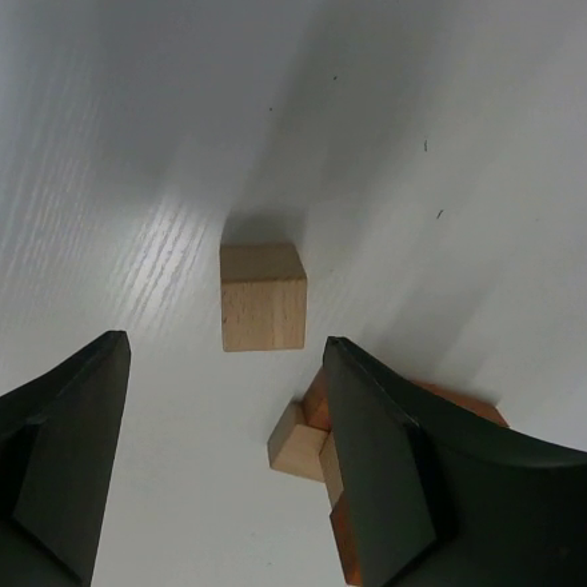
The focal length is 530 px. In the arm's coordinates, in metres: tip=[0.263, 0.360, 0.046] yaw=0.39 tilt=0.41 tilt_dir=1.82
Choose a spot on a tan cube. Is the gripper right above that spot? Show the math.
Tan cube: pixel (264, 279)
Going straight down, the gripper lands at: (215, 291)
Gap right in the picture ≈ 0.017 m
Gap up in the picture ≈ 0.004 m
Picture right, in the arm's axes = (cos(yaw), sin(yaw)) = (cos(0.39), sin(0.39)) = (0.925, 0.380)
Picture up, in the arm's axes = (-sin(yaw), cos(yaw)) = (-0.380, 0.925)
Move = gap right × picture right + gap up × picture up = 0.017 × (0.925, 0.380) + 0.004 × (-0.380, 0.925) = (0.014, 0.010) m
Goal = tip + move = (0.263, 0.360) + (0.014, 0.010) = (0.277, 0.370) m
Length of the move = √(0.014² + 0.010²) = 0.017 m
Lined up (within 0.02 m)? 0.017 < 0.02, so yes
